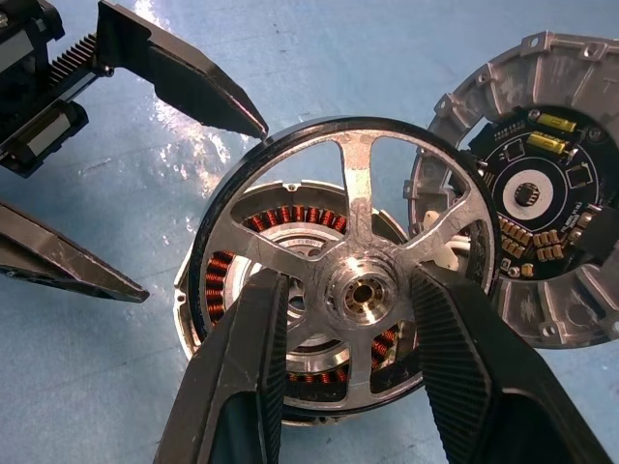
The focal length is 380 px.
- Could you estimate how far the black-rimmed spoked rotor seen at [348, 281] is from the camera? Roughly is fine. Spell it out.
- nine centimetres
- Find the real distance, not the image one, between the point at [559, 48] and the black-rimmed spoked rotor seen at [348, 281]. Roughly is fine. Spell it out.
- nine centimetres
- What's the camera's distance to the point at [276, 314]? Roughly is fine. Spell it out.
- eight centimetres
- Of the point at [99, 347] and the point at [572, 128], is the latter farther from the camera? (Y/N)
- N
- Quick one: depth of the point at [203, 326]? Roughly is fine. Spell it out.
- ten centimetres
